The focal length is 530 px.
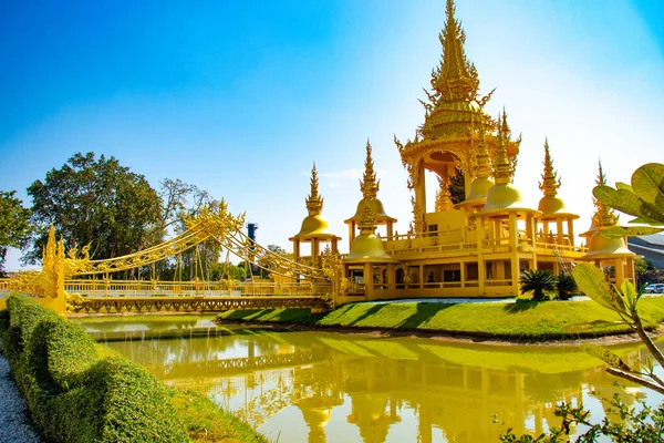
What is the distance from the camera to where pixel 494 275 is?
23562 millimetres

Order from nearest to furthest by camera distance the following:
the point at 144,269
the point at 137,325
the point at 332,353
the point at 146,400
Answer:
the point at 146,400
the point at 332,353
the point at 137,325
the point at 144,269

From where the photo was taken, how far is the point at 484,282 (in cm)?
2236

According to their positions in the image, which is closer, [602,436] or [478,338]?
[602,436]

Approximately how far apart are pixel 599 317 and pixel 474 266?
7.96m

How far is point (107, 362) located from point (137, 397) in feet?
2.22

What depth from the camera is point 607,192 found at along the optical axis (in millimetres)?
2455

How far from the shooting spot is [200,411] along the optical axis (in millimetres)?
7770

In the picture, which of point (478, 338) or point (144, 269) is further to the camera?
point (144, 269)

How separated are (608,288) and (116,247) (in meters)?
38.6

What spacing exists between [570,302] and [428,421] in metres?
12.4

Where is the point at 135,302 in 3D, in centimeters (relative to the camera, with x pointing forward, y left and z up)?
(1919, 714, -296)

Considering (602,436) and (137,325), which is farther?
(137,325)

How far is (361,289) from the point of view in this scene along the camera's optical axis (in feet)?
85.8

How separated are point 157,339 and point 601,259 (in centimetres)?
2053

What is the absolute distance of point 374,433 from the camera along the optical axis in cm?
792

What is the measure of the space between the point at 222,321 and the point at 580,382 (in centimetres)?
2452

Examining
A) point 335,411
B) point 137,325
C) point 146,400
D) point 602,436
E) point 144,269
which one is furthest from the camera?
point 144,269

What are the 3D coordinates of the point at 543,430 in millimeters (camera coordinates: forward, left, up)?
(7906, -3176, -3126)

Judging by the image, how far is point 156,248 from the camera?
2180cm

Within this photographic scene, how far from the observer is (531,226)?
2288cm

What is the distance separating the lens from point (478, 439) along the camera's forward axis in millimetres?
7535

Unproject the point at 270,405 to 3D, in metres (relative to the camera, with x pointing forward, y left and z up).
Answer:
(9.92, 1.16, -3.47)
